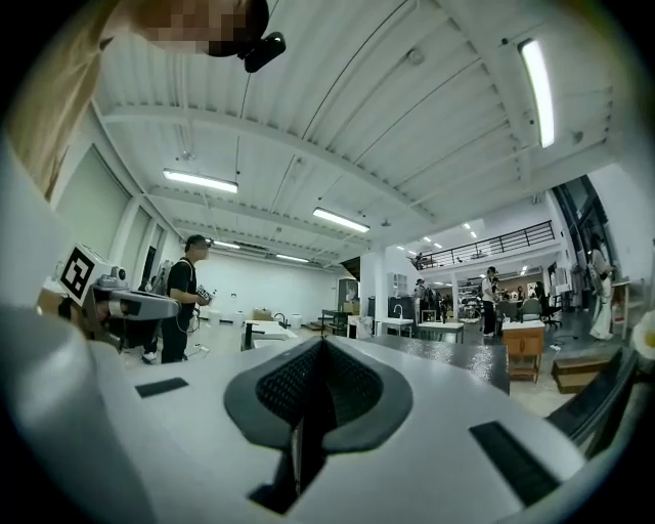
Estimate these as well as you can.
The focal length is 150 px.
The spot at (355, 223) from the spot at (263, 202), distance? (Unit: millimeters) It comes to 1850 millimeters.
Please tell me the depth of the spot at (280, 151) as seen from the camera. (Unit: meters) That's 1.727 meters.
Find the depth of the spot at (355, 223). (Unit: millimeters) 2859 millimeters from the camera.
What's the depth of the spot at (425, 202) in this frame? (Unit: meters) About 2.451 meters from the camera.
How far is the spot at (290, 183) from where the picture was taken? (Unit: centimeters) I'd say 232.6 centimeters.
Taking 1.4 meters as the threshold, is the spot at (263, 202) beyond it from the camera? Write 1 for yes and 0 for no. 1
